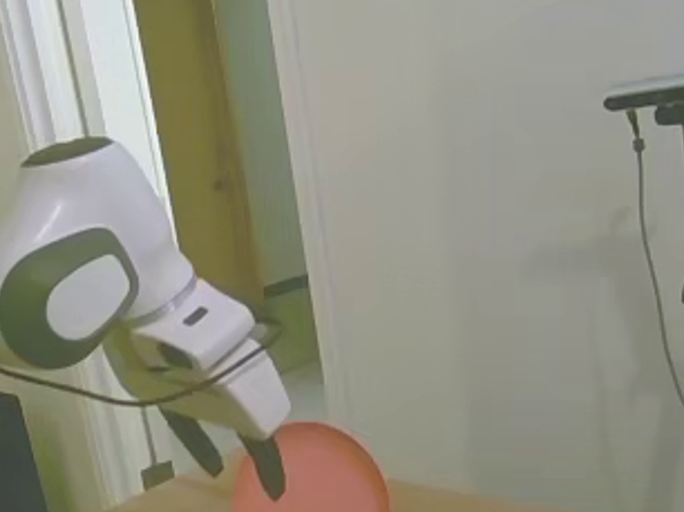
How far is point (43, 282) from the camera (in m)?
0.575
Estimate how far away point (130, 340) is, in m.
0.688
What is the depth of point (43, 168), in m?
0.611
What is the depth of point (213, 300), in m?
0.696
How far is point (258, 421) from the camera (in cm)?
69.5
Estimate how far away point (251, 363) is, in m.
0.686
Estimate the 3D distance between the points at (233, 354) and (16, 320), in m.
0.169
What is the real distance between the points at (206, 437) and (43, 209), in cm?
30.7
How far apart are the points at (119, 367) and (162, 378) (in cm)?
6.5
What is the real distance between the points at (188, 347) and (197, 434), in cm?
18.8
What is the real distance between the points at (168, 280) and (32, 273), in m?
0.122
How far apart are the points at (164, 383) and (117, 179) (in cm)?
20.1
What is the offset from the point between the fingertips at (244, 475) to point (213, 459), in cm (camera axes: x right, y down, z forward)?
-3.4, -1.2, 2.1
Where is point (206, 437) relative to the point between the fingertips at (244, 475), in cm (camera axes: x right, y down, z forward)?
-3.8, -3.5, 1.0
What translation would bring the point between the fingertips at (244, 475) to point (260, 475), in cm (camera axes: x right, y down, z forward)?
2.1, -0.7, -5.0
